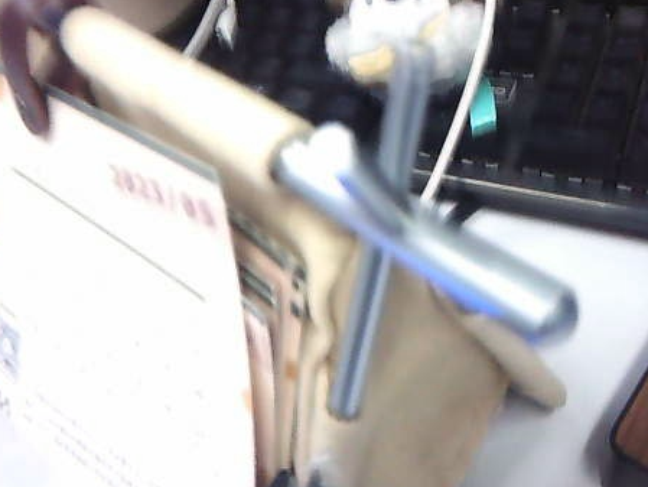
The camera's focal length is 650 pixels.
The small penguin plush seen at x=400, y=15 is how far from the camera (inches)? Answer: It's about 9.9 in away.
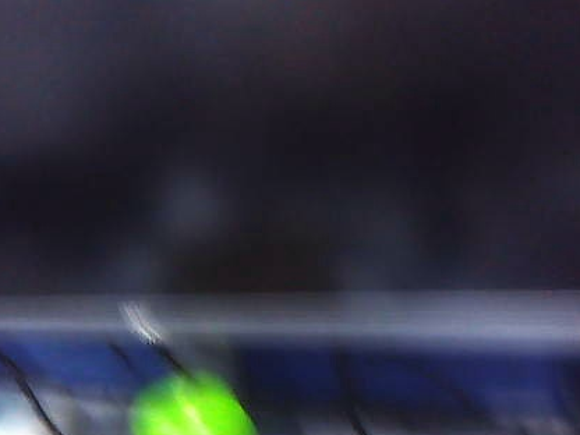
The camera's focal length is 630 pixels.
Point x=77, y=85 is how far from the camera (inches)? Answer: It's about 16.4 in away.
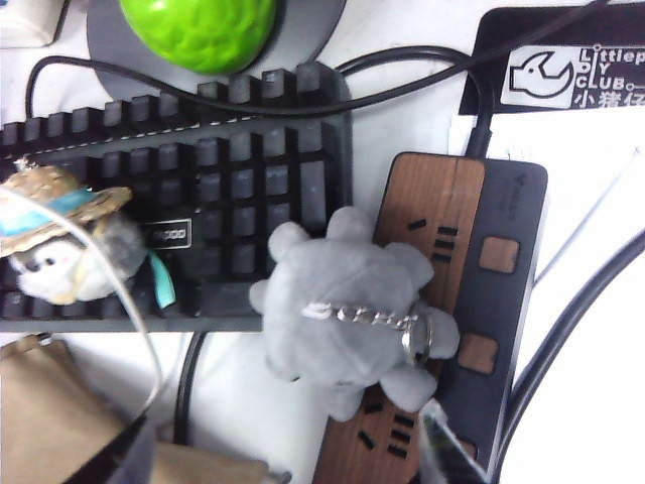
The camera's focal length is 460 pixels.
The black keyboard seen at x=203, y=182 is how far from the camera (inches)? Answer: It's about 9.5 in away.
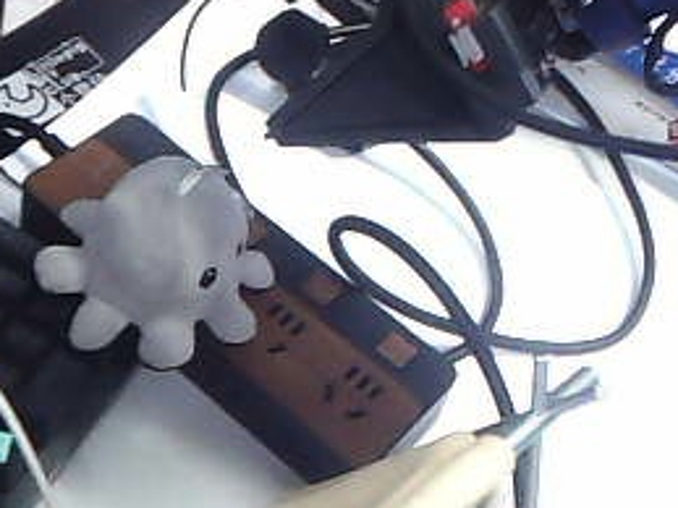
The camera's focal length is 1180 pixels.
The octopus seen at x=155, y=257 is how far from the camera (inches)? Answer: It's about 17.0 in away.
